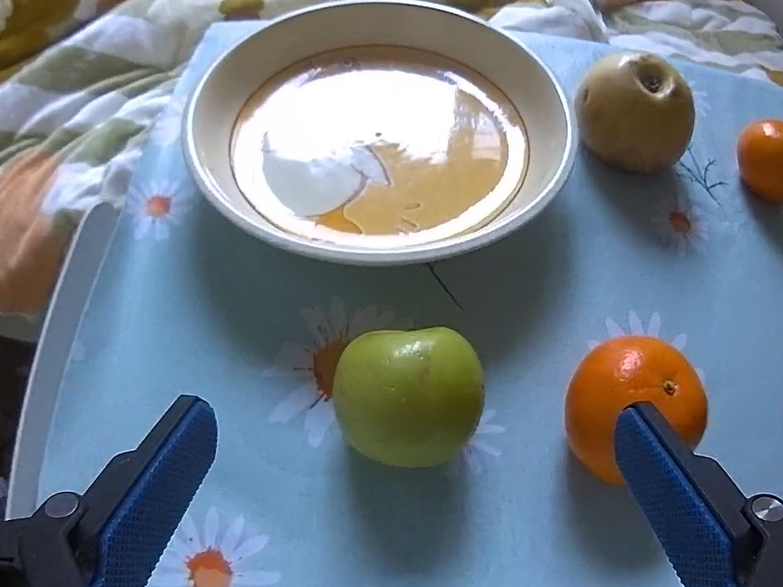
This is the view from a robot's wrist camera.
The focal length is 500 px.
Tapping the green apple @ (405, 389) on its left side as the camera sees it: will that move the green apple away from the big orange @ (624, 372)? No
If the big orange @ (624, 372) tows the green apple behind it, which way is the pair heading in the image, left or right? Right
